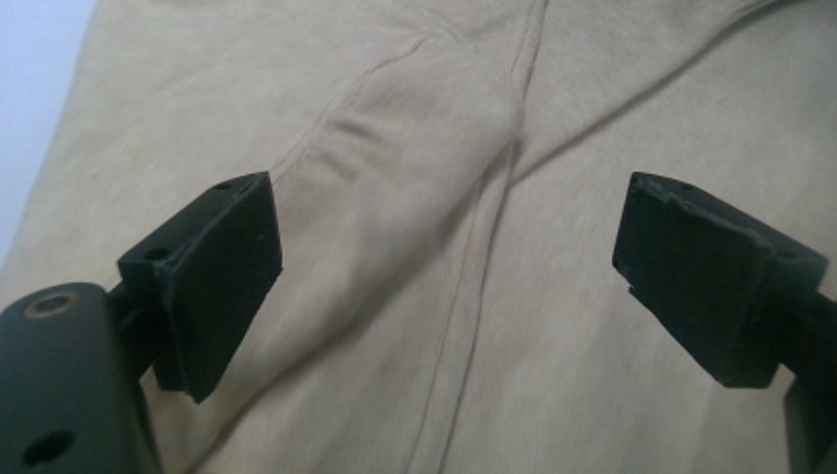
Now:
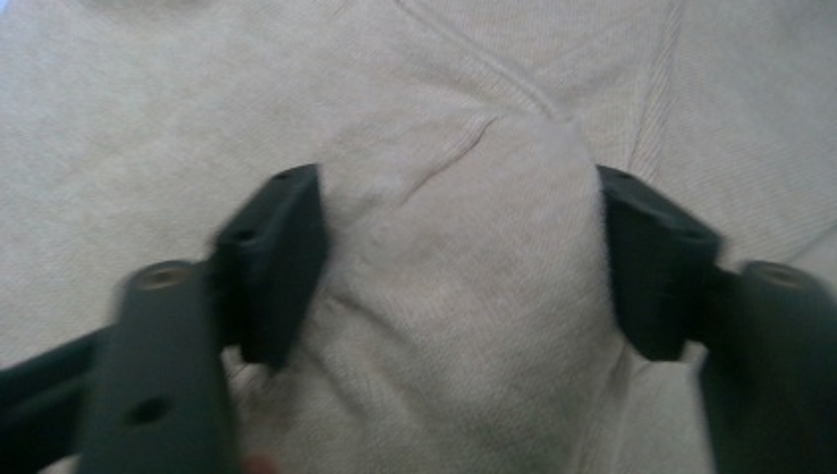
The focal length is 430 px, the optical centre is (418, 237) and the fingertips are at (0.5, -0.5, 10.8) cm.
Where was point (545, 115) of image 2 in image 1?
[455, 39]
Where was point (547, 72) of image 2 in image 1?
[461, 19]
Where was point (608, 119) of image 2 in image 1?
[500, 46]
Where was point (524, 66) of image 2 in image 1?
[446, 16]
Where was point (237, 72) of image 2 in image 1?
[264, 28]
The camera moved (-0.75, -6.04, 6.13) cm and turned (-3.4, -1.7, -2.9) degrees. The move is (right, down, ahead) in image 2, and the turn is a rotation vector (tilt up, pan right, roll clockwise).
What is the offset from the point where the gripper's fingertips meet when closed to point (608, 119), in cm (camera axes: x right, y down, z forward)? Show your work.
Match in image 1: (500, 46)
Lens distortion: small
Without the rotation = (500, 46) rotated by (3.4, 1.7, 2.9) degrees = (526, 18)
Parallax in y = 18 − 119 = -101 px
Pixels from centre = 18 − 237 = -219 px
Depth = (focal length × move down − pixels from centre × move ahead) ÷ parallax = (430 × (-6.04) − (-219) × 6.13) ÷ (-101) = (-2597.2 − (-1342.47)) ÷ (-101) = -1254.73 ÷ (-101) = 12.4 cm
Right of the camera = (x − centre x) × depth ÷ focal length = (608 − 418) × 12.4 ÷ 430 = 5.5 cm
Down from the camera = (y − centre y) × depth ÷ focal length = (119 − 237) × 12.4 ÷ 430 = -3.4 cm
From the fingertips = (right, down, depth) − fingertips = (5.5, -3.4, 12.4) − (0.5, -0.5, 10.8) = (5.0, -2.9, 1.6) cm
Would closing now pinch that exact spot? no
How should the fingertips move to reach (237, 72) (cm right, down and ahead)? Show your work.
Match in image 1: (264, 28)
Lens distortion: small
Without the rotation = (264, 28) rotated by (3.4, 1.7, 2.9) degrees = (285, -10)
Parallax in y = -10 − 72 = -82 px
Pixels from centre = -10 − 237 = -247 px
Depth = (focal length × move down − pixels from centre × move ahead) ÷ parallax = (430 × (-6.04) − (-247) × 6.13) ÷ (-82) = (-2597.2 − (-1514.11)) ÷ (-82) = -1083.09 ÷ (-82) = 13.2 cm
Right of the camera = (x − centre x) × depth ÷ focal length = (237 − 418) × 13.2 ÷ 430 = -5.6 cm
Down from the camera = (y − centre y) × depth ÷ focal length = (72 − 237) × 13.2 ÷ 430 = -5.1 cm
From the fingertips = (right, down, depth) − fingertips = (-5.6, -5.1, 13.2) − (0.5, -0.5, 10.8) = (-6.1, -4.6, 2.4) cm
Would closing now pinch that exact spot? no
